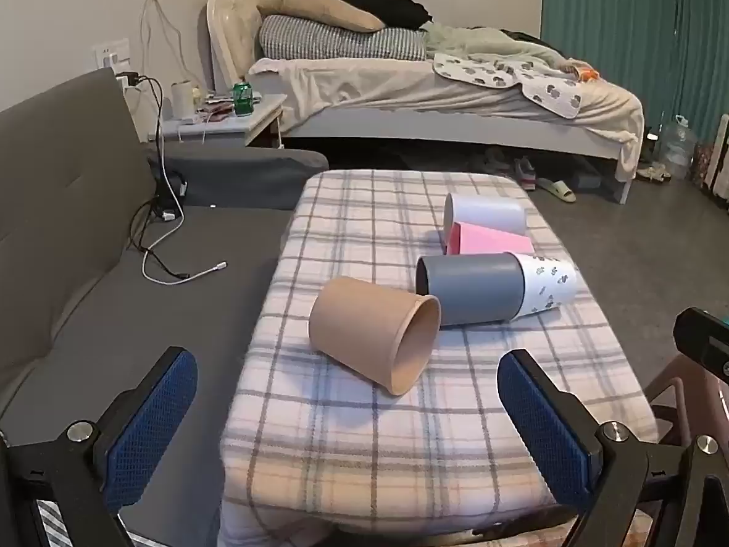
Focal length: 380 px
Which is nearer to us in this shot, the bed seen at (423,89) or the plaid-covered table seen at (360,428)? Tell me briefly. The plaid-covered table is the nearer one.
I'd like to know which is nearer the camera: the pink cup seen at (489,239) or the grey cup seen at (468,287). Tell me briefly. The grey cup is closer.
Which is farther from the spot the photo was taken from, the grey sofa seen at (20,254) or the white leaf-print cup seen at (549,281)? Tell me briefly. The grey sofa is the more distant one.
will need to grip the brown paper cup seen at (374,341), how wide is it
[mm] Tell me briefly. Maybe 76 mm.
